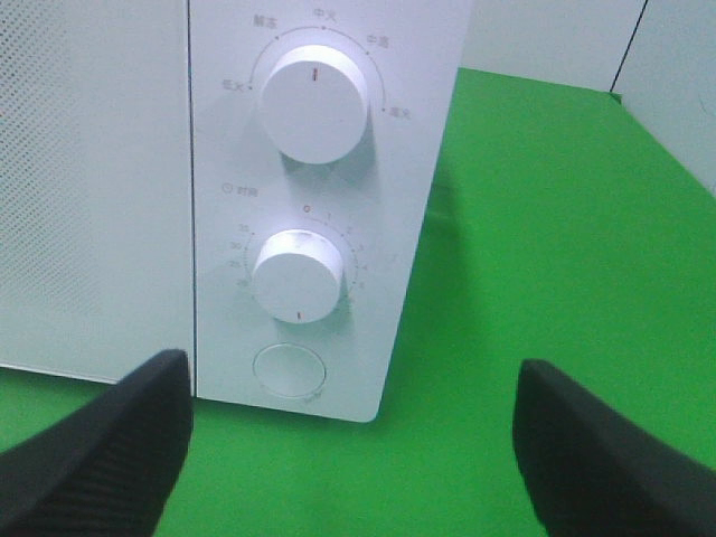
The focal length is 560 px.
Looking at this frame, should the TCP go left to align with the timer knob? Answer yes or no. yes
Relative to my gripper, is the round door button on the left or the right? left
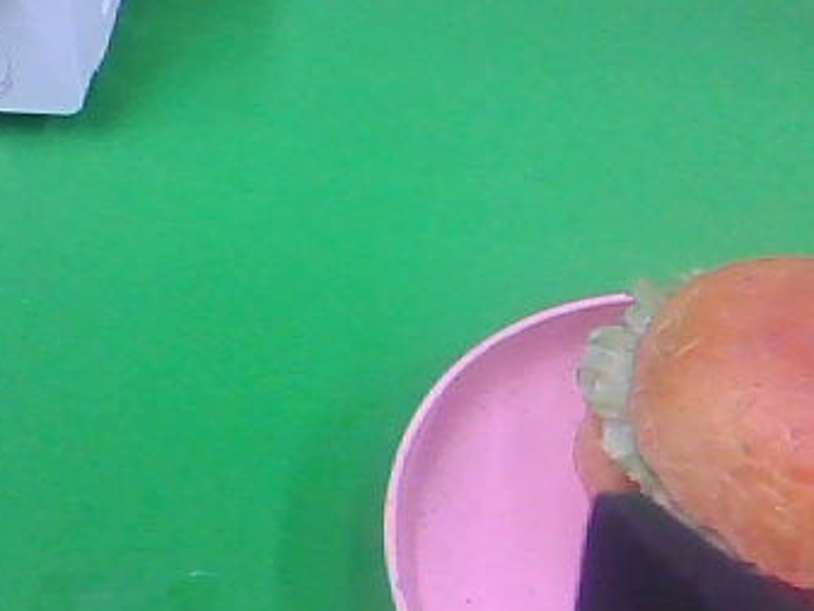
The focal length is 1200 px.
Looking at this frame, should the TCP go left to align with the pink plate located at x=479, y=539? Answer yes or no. no
